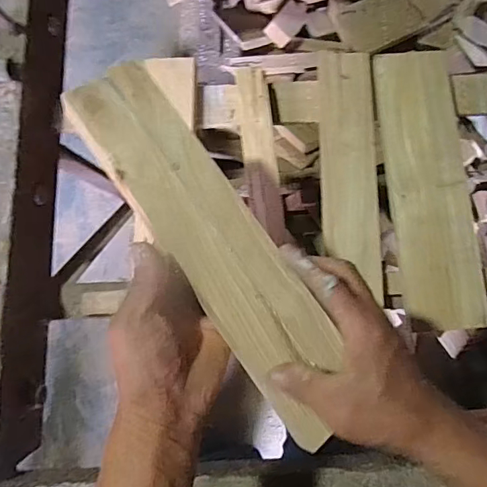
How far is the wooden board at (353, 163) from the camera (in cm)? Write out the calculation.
Opposite edges: (361, 52), (376, 298)
Actual span ≈ 34.4 cm
Apparent span = √((376 − 361)² + (298 − 52)²) = 246 px
Focal length ≈ 460 px
Depth = focal length × actual span ÷ apparent span = 460 × 34.4 ÷ 246 = 64.3 cm
